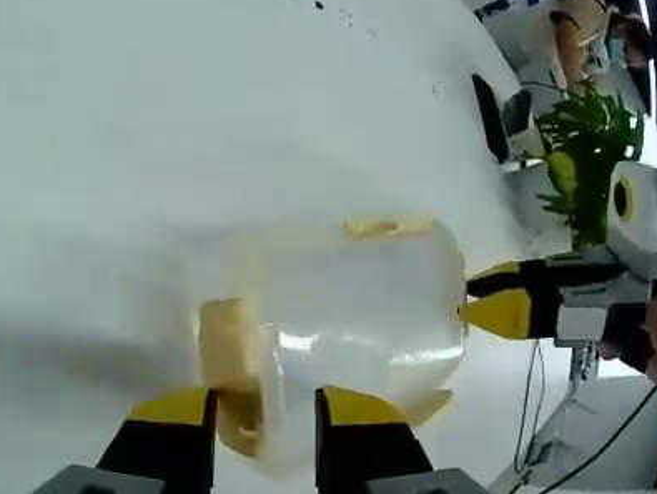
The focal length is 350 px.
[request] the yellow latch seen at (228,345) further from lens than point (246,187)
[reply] No.
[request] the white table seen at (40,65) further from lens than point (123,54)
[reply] No.
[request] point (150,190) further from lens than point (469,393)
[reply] No.
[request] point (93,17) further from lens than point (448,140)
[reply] No.
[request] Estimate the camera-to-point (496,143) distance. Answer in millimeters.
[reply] Point (496,143) sits about 588 mm away.
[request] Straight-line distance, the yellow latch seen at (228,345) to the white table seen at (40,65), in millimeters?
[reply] About 174 mm.
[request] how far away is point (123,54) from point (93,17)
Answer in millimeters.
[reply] It comes to 35 mm.
